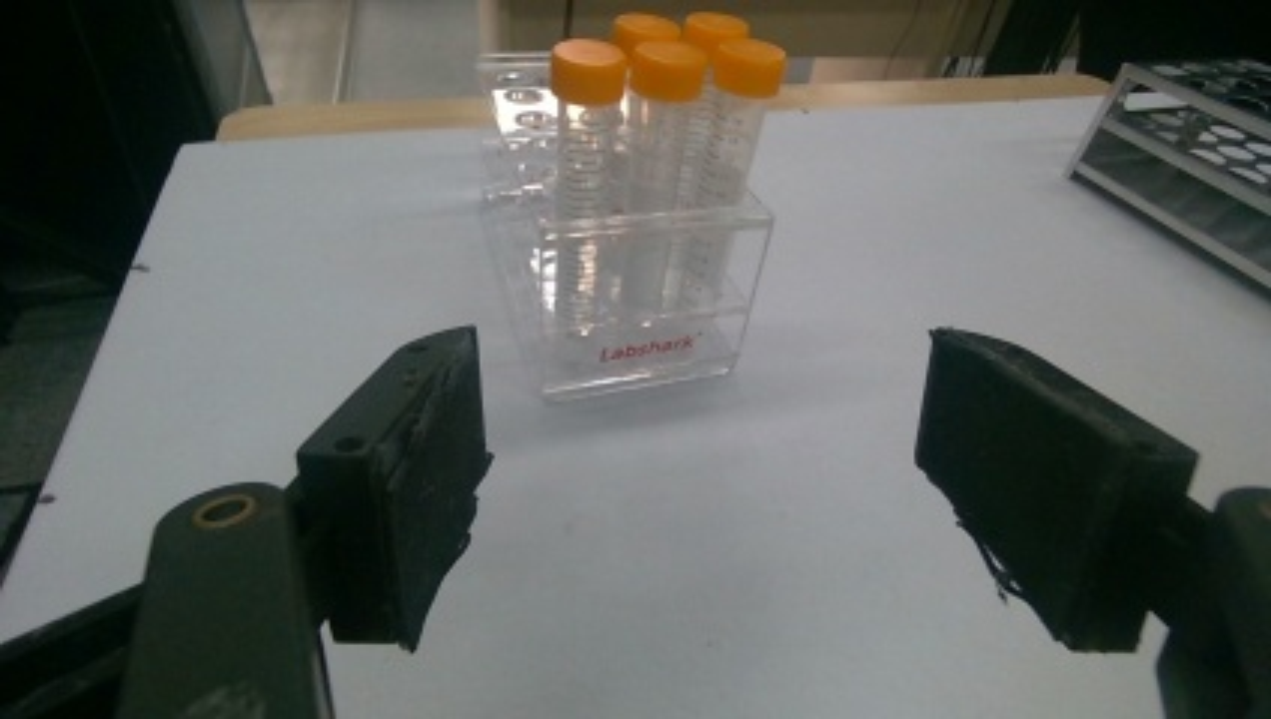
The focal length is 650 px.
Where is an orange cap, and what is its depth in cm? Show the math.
Location: (589, 64)
Opposite edges: (553, 71), (625, 71)
Span in the image = 625 - 553 = 72 px
Physical span ≈ 1.9 cm
Depth = focal length × physical span / span in the image = 650 × 1.9 / 72 = 17.2 cm
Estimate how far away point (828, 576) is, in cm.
19.9
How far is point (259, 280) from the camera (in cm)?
28.2
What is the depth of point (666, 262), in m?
0.224
